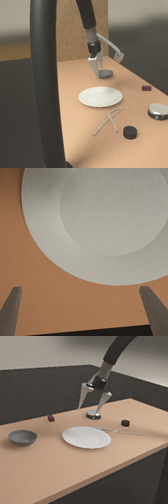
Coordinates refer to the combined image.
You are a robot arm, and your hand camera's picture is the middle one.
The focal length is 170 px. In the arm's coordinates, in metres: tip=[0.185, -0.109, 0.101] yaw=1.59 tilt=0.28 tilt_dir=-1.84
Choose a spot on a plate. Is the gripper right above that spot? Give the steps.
Plate: pixel (103, 221)
Spot straight below the gripper: (99, 212)
Offset right in the image: about 0.007 m
Offset up in the image: about -0.012 m
Image right, in the arm's axes = (cos(yaw), sin(yaw)) = (cos(1.59), sin(1.59)) = (-0.019, 1.000)
Image up, in the arm's axes = (-sin(yaw), cos(yaw)) = (-1.000, -0.019)
Move = offset right * image right + offset up * image up = 0.007 * (-0.019, 1.000) + (-0.012) * (-1.000, -0.019) = (0.012, 0.007) m
Goal = tip + move = (0.185, -0.109) + (0.012, 0.007) = (0.197, -0.102) m
Length of the move = sqrt(0.012^2 + 0.007^2) = 0.014 m
Lined up (within 0.02 m)? 0.014 < 0.02, so yes
